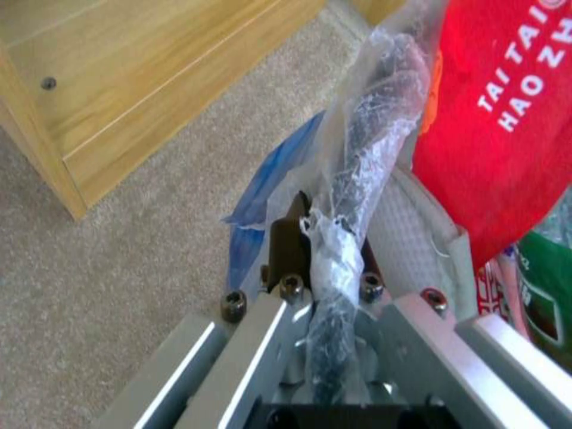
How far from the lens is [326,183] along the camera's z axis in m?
0.117

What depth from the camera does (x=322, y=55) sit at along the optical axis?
541 mm

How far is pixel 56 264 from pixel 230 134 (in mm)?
236

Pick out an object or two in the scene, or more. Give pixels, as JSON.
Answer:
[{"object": "red bag", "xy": [500, 120]}]

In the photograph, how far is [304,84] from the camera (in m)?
0.500

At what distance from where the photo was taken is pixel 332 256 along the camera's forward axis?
10.0 centimetres

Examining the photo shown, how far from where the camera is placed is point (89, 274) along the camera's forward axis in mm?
306

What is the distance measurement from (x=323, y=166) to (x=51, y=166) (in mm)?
258

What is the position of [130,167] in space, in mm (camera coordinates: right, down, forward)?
(-186, -45, 347)

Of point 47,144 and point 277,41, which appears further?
point 277,41

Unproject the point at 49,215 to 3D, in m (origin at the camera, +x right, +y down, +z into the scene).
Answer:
(-0.258, -0.001, 0.314)

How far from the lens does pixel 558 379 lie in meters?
0.064

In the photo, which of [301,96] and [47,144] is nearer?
[47,144]

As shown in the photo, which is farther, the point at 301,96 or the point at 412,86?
the point at 301,96

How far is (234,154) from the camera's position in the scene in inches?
16.11

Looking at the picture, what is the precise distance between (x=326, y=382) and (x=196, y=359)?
0.041 meters

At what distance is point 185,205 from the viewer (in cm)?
36.3

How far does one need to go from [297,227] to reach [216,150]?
311 mm
